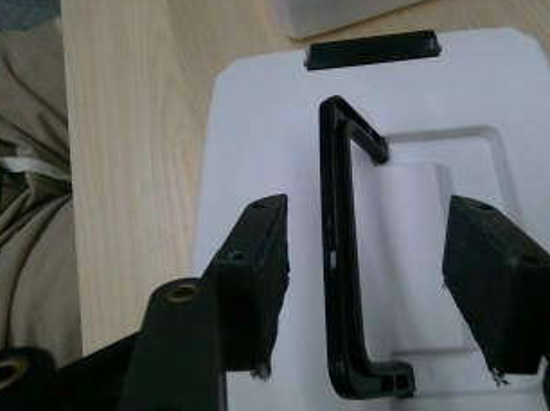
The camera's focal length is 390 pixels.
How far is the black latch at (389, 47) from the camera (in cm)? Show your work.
True size ≈ 6.7 cm
Edges: (307, 58), (437, 42)
Size in the image = sqrt((437 - 307)^2 + (58 - 42)^2) = 131 px
Depth = focal length * true size / size in the image = 390 * 6.7 / 131 = 19.9 cm
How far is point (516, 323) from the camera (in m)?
0.070
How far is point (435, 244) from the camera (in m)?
0.161
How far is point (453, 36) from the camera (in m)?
0.202
